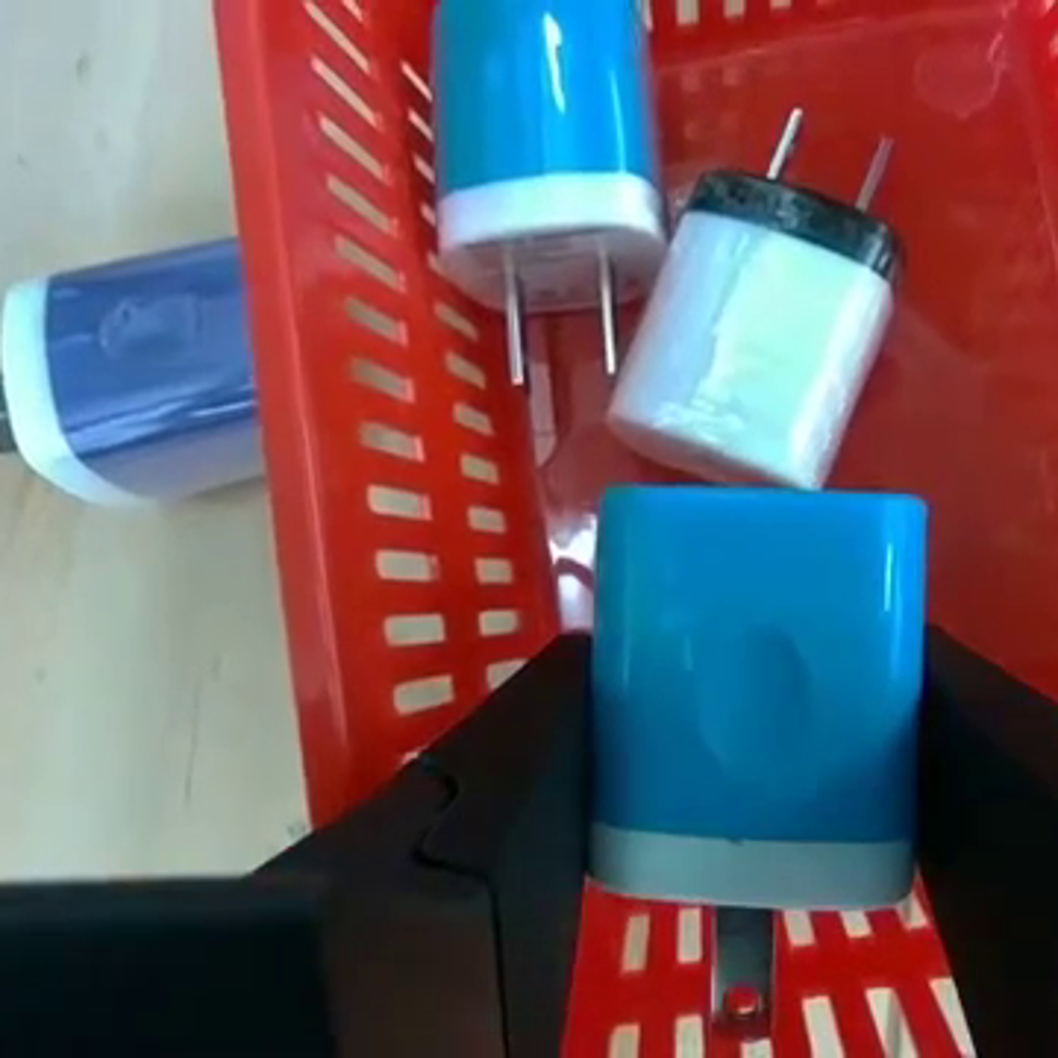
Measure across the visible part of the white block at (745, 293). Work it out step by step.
Real size ≈ 2.9 cm
Edge pixels: (664, 262), (880, 346)
Apparent size = √((880 − 664)² + (346 − 262)²) = 232 px
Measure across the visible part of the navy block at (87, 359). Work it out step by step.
Real size ≈ 3.1 cm
Edge pixels: (78, 272), (104, 503)
Apparent size = √((104 − 78)² + (503 − 272)²) = 232 px
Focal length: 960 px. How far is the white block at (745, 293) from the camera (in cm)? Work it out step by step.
Depth = focal length × real size ÷ apparent size = 960 × 2.9 ÷ 232 = 12.0 cm
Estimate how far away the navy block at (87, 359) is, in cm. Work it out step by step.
Depth = focal length × real size ÷ apparent size = 960 × 3.1 ÷ 232 = 12.8 cm
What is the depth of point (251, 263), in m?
0.091
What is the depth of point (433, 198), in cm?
12.4
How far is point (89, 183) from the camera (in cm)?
15.6
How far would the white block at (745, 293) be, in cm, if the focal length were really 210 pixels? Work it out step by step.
Depth = focal length × real size ÷ apparent size = 210 × 2.9 ÷ 232 = 2.6 cm
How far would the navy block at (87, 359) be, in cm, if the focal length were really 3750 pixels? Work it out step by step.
Depth = focal length × real size ÷ apparent size = 3750 × 3.1 ÷ 232 = 50.1 cm
